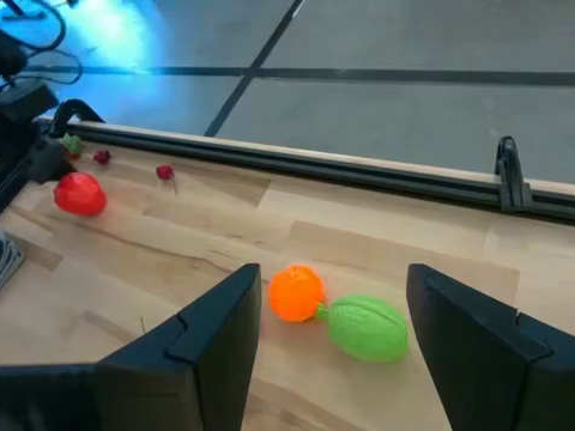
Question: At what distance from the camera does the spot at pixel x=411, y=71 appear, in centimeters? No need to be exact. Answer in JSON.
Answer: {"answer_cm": 182}

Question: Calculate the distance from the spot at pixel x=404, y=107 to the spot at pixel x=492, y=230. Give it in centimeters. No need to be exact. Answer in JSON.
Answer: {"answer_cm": 149}

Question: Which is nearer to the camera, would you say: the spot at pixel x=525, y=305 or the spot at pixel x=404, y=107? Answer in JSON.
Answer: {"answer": "spot at pixel x=525, y=305"}

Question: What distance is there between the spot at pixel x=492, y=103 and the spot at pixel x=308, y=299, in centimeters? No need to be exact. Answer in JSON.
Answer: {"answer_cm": 157}

